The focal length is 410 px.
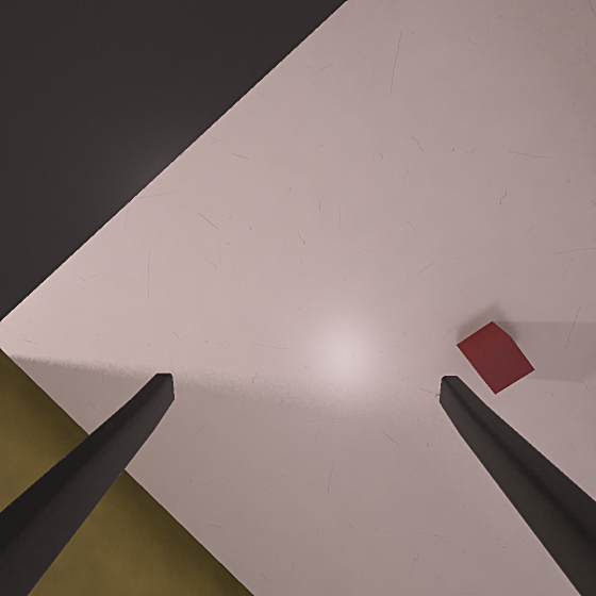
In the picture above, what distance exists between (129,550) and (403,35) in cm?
67.6

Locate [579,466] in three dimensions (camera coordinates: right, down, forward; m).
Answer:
(0.350, 0.210, 0.510)

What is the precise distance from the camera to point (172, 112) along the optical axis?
130.5 cm

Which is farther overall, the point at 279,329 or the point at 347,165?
the point at 279,329

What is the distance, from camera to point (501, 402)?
0.492 m

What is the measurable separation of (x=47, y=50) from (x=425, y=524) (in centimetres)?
160.5

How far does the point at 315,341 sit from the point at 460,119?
279 millimetres

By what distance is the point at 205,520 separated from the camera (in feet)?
1.852

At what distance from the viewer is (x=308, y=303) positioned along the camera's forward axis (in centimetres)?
47.1

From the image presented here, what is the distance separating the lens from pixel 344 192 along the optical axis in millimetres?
435

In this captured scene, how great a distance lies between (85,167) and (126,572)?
4.121 feet

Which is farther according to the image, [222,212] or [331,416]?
[331,416]

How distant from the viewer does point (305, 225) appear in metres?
0.447

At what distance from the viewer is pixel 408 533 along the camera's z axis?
1.810ft

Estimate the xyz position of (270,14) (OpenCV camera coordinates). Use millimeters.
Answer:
(-80, -840, 1216)

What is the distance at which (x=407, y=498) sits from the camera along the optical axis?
0.537m
